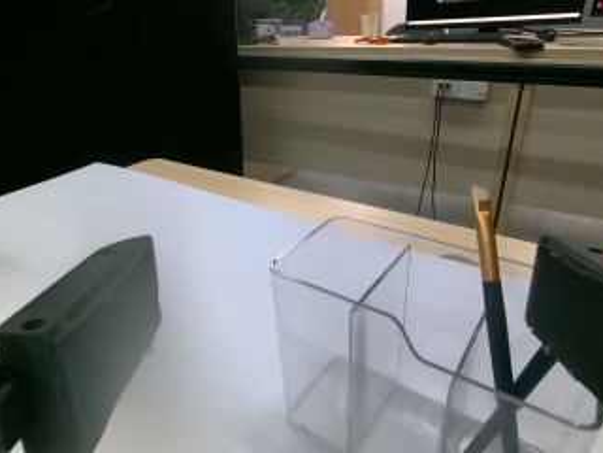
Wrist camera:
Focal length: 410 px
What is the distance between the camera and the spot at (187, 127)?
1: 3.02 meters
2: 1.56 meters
2
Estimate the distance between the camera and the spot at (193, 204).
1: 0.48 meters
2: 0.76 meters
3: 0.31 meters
1
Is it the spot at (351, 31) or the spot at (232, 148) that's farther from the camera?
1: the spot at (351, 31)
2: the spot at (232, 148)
1
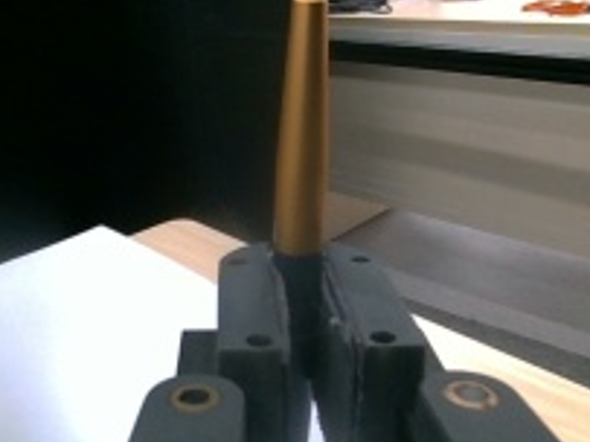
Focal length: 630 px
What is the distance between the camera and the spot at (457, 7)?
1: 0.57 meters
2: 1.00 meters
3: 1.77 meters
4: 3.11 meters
3
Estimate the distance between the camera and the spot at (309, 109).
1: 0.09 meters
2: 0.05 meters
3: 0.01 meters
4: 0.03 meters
1
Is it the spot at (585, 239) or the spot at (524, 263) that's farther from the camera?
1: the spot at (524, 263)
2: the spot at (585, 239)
1
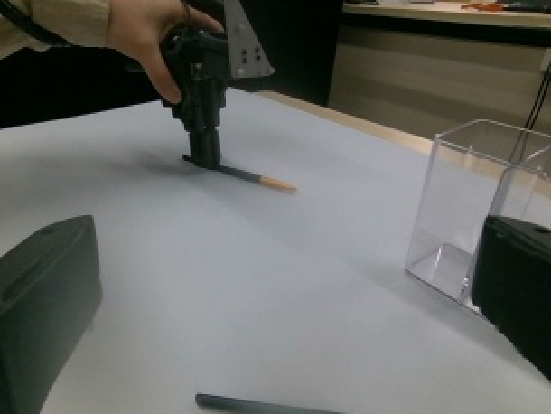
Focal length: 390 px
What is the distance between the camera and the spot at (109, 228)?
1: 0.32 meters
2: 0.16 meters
1
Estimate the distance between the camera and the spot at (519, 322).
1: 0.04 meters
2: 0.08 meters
2
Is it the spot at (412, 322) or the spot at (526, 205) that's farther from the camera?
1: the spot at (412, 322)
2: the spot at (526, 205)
1
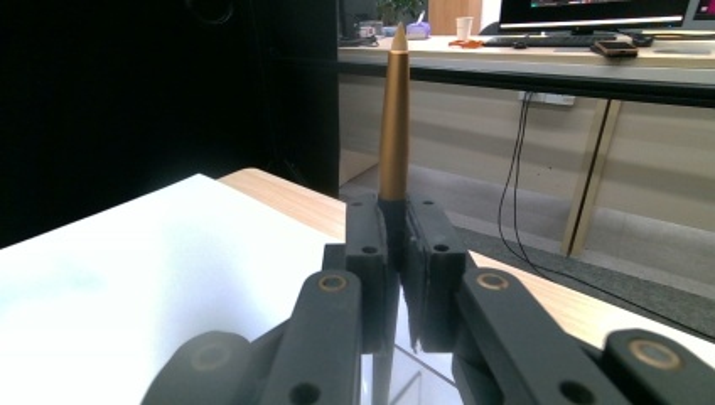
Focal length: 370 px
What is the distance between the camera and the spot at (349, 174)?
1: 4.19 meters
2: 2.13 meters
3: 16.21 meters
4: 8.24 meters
2
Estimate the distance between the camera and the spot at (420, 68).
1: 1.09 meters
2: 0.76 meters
1
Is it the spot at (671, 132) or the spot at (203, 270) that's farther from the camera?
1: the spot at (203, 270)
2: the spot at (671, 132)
2
